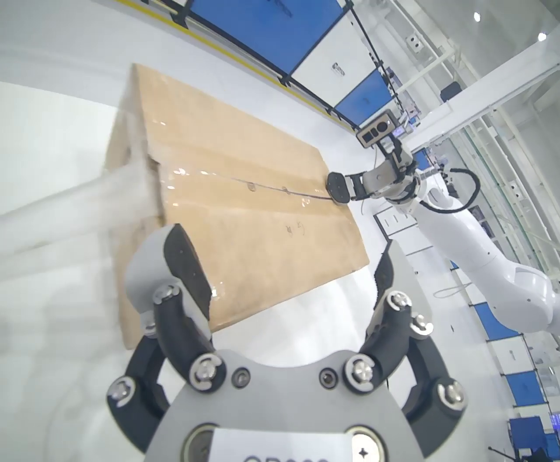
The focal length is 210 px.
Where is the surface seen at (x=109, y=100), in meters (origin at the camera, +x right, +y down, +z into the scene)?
(-0.866, -0.643, 0.966)

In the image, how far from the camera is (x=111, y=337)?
0.692 feet

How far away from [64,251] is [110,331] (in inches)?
3.93

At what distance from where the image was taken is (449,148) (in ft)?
17.309

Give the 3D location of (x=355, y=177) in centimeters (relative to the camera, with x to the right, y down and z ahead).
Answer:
(12.3, -9.3, 36.1)

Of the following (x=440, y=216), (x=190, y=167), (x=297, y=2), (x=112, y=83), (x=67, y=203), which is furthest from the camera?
(x=297, y=2)

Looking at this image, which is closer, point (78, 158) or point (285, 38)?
point (78, 158)

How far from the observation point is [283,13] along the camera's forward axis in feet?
6.333

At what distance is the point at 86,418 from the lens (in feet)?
0.562

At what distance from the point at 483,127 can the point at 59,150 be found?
732.5cm

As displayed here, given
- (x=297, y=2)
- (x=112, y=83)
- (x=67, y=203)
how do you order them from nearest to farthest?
(x=67, y=203) < (x=112, y=83) < (x=297, y=2)

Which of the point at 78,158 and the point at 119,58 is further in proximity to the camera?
the point at 119,58

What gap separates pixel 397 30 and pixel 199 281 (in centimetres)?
693.9

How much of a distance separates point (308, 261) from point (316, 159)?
8.30 inches

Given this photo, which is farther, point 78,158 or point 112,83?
point 112,83

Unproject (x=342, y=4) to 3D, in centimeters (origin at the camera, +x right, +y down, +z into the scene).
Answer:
(61.4, -242.6, 204.6)

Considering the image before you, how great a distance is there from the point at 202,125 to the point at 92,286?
0.690ft

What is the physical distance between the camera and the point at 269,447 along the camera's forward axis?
0.144ft

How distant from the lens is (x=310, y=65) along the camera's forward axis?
2.624 meters

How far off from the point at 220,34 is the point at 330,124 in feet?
6.741

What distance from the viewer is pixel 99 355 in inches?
7.81

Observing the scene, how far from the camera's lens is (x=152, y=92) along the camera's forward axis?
17.4 cm

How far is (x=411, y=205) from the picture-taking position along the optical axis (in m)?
0.391
